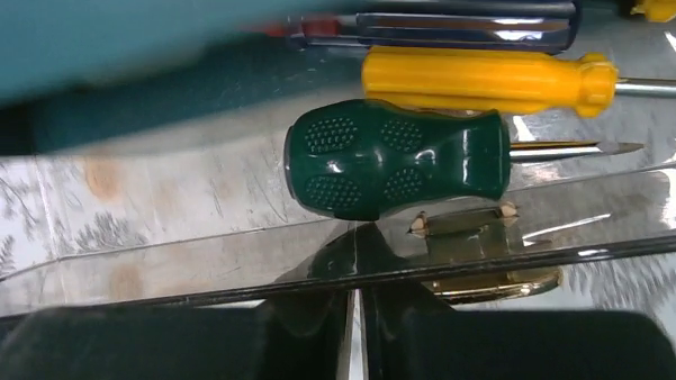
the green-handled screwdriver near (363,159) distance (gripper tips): 4.1cm
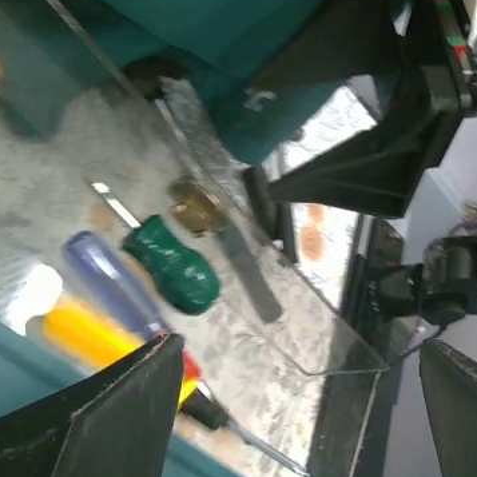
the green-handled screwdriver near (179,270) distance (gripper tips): 15.4cm
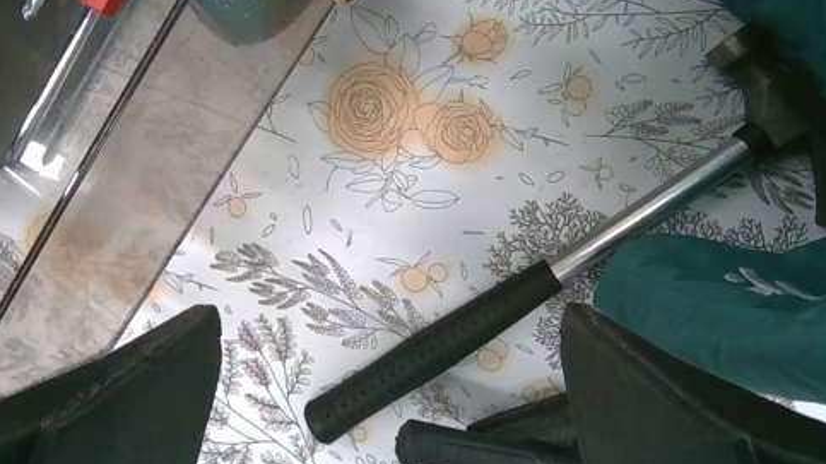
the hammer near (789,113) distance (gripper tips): 18.6cm
